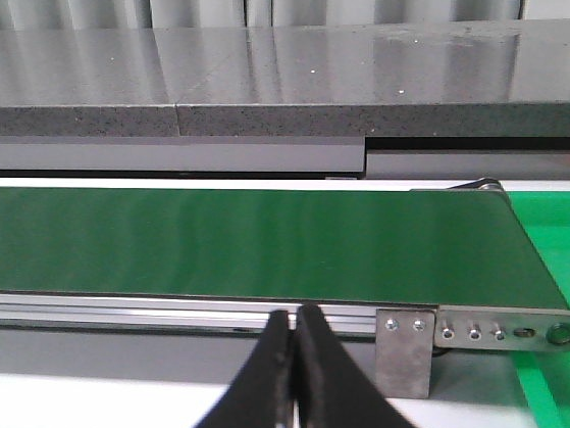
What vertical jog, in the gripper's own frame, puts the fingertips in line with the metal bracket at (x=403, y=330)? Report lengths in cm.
9.9 cm down
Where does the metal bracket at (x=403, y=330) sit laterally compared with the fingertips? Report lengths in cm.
6.2 cm right
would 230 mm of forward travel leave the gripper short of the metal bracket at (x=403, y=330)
nope
